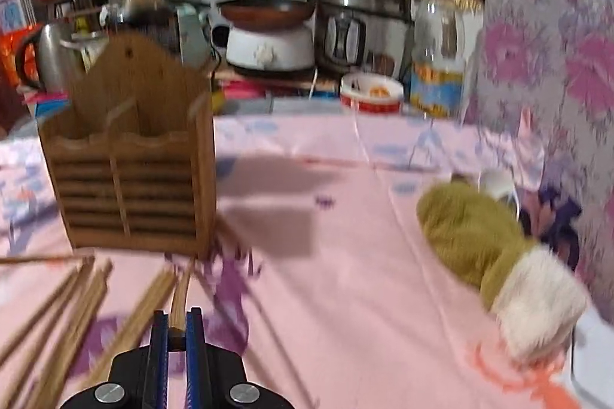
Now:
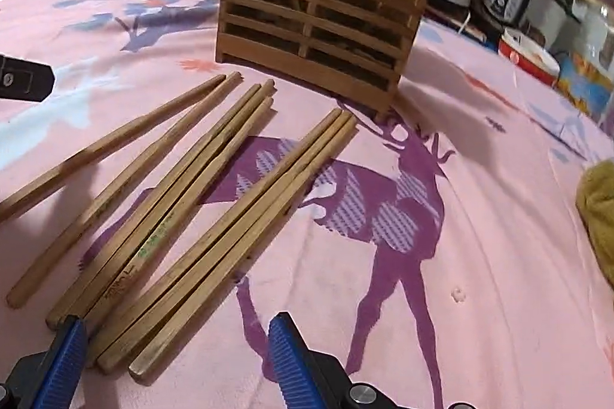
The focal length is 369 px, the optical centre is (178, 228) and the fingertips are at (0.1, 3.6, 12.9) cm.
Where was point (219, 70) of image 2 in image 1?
[74, 261]
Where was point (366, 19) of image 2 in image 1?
[162, 190]
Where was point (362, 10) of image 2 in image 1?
[157, 184]
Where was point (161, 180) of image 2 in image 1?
[41, 372]
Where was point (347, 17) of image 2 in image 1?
[147, 194]
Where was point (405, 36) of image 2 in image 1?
[195, 192]
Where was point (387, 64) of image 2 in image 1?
[189, 219]
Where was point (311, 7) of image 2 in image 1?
[119, 195]
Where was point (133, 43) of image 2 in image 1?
[12, 250]
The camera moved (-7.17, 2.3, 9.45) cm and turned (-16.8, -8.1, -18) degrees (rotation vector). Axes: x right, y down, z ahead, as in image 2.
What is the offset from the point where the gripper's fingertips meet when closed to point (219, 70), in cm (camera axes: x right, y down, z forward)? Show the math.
Match in image 1: (74, 261)
Lens distortion: too large to triangulate
Estimated depth ≈ 25.7 cm
Right of the camera ≈ 3.0 cm
Down from the camera ≈ -11.8 cm
Offset = (right, down, depth) - fingertips = (3.0, -11.8, 25.7) - (0.1, 3.6, 12.9) = (2.9, -15.4, 12.8) cm
Would closing now pinch that exact spot? no
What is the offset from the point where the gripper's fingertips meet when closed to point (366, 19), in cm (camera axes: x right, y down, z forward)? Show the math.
Match in image 1: (162, 190)
Lens distortion: too large to triangulate
Estimated depth ≈ 18.7 cm
Right of the camera ≈ 12.2 cm
Down from the camera ≈ -13.5 cm
Offset = (right, down, depth) - fingertips = (12.2, -13.5, 18.7) - (0.1, 3.6, 12.9) = (12.1, -17.1, 5.8) cm
Would closing now pinch that exact spot? no
